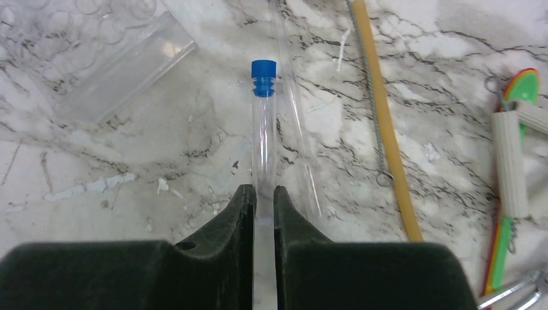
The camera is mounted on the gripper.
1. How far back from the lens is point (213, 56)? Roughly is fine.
Roughly 0.17 meters
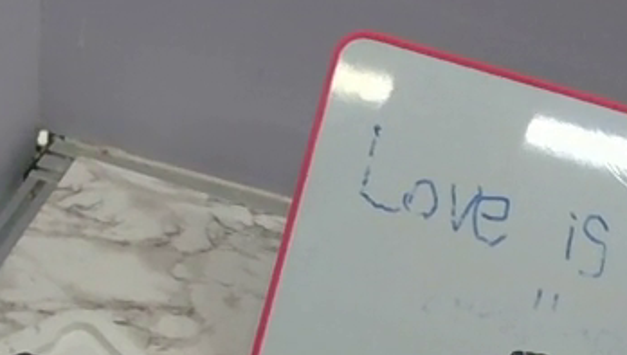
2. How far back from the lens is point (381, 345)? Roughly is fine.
Roughly 0.58 meters
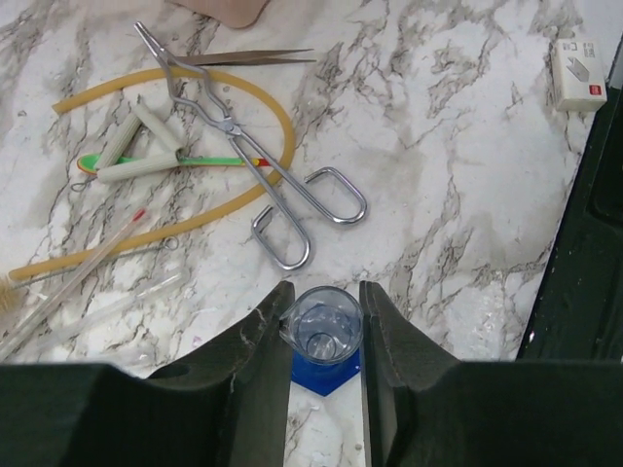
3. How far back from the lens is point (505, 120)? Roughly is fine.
Roughly 0.31 meters
